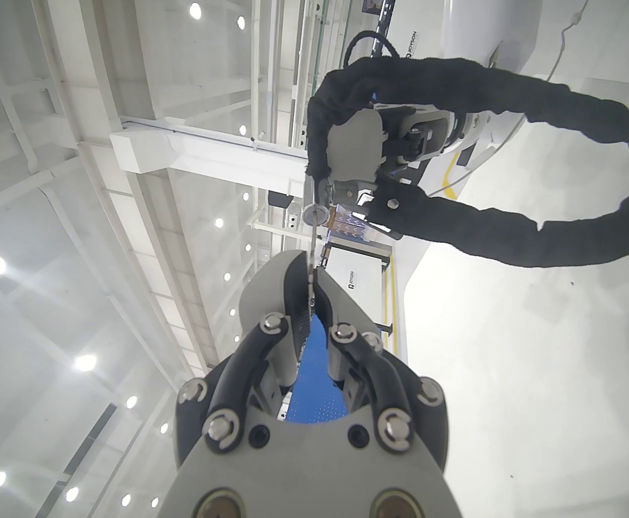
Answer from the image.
Prompt: how far away is pixel 364,422 from the camera in this shot
(in m) Answer in JSON.
Response: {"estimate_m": 0.06}

Prompt: how far away is pixel 532,453 from the camera in this shot
(in m) Answer in JSON.
Response: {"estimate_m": 0.21}

Prompt: how far away is pixel 419,246 from the camera in this shot
(in m) Answer in JSON.
Response: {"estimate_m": 2.67}

